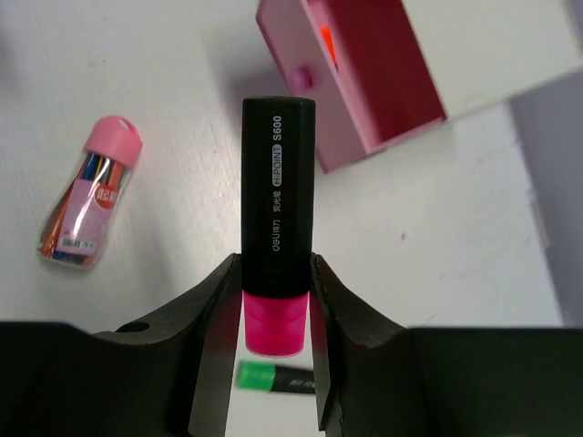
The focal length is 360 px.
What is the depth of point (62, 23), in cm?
32.9
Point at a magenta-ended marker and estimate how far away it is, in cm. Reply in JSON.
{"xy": [278, 152], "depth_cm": 11.8}
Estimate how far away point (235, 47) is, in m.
0.380
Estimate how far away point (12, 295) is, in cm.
30.1
